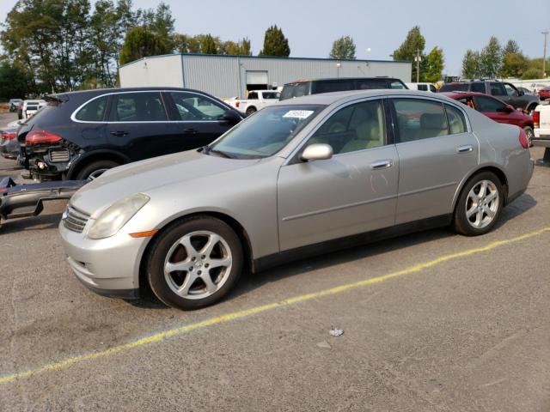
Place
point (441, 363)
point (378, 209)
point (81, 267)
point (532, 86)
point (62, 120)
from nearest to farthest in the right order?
point (441, 363), point (81, 267), point (378, 209), point (62, 120), point (532, 86)

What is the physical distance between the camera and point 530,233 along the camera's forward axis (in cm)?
523

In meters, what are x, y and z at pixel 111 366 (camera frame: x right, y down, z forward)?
(-1.00, 0.97, 2.93)

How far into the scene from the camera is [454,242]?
16.4ft

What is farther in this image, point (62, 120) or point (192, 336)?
point (62, 120)

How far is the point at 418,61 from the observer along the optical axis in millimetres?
60531

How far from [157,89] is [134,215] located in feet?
14.4

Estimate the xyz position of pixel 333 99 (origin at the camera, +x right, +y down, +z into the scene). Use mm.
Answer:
(527, -964, 4375)

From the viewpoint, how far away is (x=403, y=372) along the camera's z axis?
9.05 feet

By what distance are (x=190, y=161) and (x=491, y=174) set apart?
3115mm

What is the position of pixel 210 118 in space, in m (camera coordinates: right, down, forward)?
(-1.00, -1.37, 7.52)

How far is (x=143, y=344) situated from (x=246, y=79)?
1591 inches

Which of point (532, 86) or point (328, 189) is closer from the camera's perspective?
point (328, 189)

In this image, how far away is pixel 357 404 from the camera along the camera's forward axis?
2.50 m

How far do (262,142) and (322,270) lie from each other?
1276mm

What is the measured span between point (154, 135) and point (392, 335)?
4923 mm

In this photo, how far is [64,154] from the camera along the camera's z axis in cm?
644

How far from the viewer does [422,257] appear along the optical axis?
15.1ft

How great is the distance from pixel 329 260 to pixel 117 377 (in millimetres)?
2323

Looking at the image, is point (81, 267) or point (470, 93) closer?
point (81, 267)

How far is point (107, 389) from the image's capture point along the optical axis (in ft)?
8.87

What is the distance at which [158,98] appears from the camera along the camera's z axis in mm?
7188

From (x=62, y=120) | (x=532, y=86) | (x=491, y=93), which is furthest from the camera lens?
(x=532, y=86)
